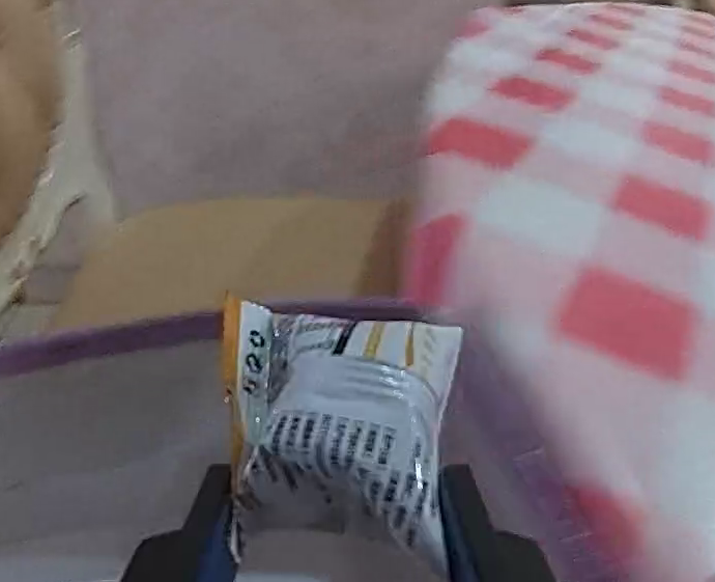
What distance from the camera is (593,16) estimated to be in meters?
0.679

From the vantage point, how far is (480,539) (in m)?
0.092

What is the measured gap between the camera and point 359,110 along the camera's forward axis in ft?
3.682

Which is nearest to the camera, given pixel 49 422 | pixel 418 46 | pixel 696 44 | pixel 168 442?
pixel 49 422

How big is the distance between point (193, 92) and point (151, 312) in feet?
2.015

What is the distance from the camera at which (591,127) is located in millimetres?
393

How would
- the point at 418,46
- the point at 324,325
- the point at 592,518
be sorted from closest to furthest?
the point at 324,325, the point at 592,518, the point at 418,46

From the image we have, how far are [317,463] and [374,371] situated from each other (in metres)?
0.023

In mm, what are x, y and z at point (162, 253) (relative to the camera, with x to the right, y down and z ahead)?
(-216, -43, 685)

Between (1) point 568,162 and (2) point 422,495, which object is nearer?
(2) point 422,495

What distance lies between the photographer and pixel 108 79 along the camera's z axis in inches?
41.13

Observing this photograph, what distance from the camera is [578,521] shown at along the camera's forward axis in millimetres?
173

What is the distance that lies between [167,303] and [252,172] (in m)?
0.619

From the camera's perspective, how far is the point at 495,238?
27.5 cm

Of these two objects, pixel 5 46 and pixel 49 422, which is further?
pixel 5 46

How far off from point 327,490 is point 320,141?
1100 mm

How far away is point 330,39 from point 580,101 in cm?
70.6

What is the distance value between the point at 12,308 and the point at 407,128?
0.786 m

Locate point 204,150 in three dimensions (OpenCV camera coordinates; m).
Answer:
(-0.285, -0.265, 1.157)

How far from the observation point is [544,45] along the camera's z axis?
54.3cm

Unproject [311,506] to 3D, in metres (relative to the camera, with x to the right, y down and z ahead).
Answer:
(-0.008, 0.037, 0.105)

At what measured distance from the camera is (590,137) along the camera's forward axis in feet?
1.238

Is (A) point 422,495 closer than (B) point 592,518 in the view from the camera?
Yes
